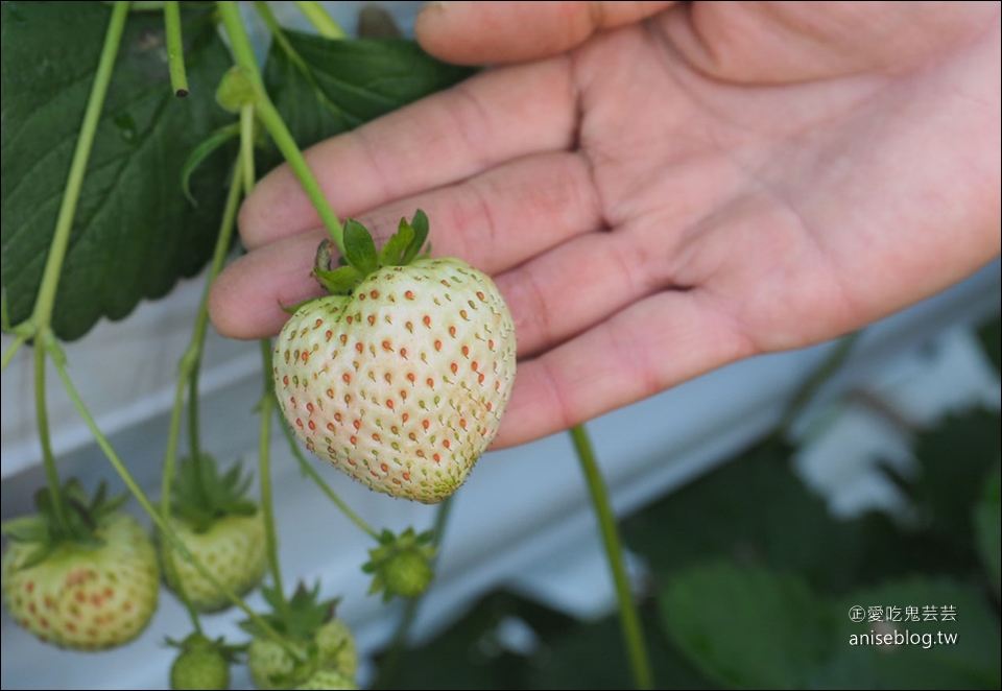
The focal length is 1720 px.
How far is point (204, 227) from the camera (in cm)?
36.7
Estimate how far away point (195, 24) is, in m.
0.358
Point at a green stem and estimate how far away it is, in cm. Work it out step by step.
Pixel: (189, 378)
Edge pixels: (193, 624), (239, 161)
Size in the image = sqrt((239 - 193)^2 + (624 - 161)^2) = 465 px
True size: about 9.1 cm
Depth = focal length * true size / size in the image = 1720 * 9.1 / 465 = 33.7 cm
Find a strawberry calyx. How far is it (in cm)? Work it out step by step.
Pixel: (367, 254)
Edge pixels: (313, 277), (427, 230)
Size in the image = sqrt((427 - 313)^2 + (277 - 230)^2) = 123 px
True size: about 2.2 cm
Depth = focal length * true size / size in the image = 1720 * 2.2 / 123 = 30.8 cm
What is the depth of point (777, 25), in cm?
39.2
